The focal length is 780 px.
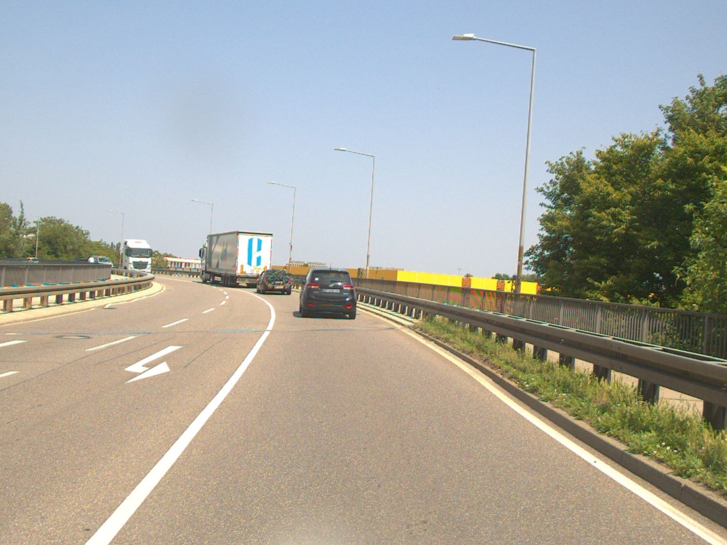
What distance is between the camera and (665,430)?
22.6 ft

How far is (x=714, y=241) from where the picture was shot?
42.8 ft

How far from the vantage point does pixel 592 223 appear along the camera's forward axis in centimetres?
2499

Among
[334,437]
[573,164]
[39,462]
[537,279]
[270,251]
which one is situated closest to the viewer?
[39,462]

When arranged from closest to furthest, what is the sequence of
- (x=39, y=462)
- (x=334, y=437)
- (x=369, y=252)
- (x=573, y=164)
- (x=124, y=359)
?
(x=39, y=462) → (x=334, y=437) → (x=124, y=359) → (x=573, y=164) → (x=369, y=252)

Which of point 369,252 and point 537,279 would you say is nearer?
point 537,279

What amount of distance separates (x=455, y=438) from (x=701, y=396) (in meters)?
2.15

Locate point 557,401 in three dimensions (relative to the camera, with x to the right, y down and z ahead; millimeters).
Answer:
(2139, 1352, 8644)

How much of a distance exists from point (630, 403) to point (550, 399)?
1076 millimetres

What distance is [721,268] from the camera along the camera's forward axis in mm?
13013

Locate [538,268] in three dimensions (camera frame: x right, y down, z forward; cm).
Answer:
(596, -14, 2680)

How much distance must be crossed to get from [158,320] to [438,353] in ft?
32.4

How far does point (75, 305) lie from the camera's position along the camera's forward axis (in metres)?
25.3

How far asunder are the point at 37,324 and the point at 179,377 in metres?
9.90

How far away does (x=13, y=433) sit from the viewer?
23.4 feet

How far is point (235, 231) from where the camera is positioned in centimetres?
5736

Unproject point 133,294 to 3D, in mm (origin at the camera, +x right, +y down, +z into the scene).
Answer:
(-10737, 983, 35907)

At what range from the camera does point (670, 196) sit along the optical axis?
20.3 meters

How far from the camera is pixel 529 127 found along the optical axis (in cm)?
2487

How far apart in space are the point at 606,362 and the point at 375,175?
137 feet

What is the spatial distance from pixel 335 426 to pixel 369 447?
3.16 ft

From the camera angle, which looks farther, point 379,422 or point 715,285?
point 715,285

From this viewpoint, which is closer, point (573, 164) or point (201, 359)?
point (201, 359)
